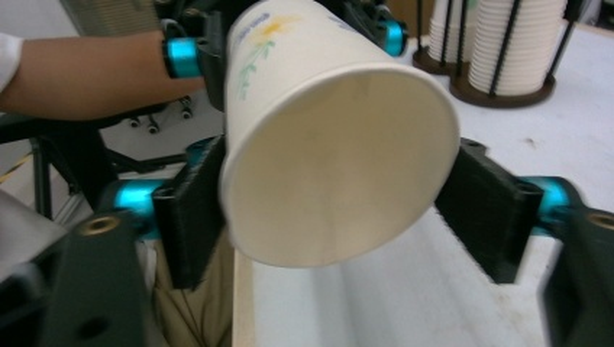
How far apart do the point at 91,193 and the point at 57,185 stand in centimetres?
114.8

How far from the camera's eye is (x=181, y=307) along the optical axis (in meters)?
0.325

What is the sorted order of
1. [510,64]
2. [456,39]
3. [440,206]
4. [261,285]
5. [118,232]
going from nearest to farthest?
[118,232]
[440,206]
[261,285]
[510,64]
[456,39]

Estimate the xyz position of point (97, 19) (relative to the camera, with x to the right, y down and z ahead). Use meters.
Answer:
(-1.432, -1.055, 2.141)

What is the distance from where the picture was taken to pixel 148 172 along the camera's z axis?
153.2 cm

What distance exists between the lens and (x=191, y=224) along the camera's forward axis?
7.5 cm

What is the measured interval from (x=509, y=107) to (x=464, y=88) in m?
0.051

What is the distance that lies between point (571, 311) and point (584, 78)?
0.415 metres

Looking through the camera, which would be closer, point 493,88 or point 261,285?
point 261,285

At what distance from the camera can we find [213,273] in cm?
35.0

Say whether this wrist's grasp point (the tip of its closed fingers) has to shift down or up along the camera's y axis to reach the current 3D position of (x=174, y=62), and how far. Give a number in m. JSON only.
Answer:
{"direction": "up", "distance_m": 0.048}

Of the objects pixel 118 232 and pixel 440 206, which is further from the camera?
pixel 440 206

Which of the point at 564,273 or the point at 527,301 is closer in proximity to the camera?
the point at 564,273

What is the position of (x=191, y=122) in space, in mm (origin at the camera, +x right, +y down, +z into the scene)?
(-695, -309, 1905)

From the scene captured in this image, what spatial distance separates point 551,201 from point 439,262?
141mm

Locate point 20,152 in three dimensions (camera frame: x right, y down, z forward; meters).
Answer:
(-1.137, -0.082, 1.244)

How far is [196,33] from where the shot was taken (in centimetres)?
14.4

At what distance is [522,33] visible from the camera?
29.6 centimetres

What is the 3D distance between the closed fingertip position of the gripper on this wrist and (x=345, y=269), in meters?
0.116

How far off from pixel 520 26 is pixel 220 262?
38.7 centimetres

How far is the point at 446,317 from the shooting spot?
176mm

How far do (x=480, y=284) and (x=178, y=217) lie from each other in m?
0.186

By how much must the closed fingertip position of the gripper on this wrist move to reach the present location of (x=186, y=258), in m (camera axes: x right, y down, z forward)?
(-0.037, 0.014, -0.038)

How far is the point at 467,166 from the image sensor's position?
3.52 inches

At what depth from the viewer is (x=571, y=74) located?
367 millimetres

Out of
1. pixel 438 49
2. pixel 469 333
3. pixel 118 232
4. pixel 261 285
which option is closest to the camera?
pixel 118 232

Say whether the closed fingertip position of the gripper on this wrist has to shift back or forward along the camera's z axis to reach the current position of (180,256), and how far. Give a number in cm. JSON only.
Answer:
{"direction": "back", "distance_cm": 3.9}
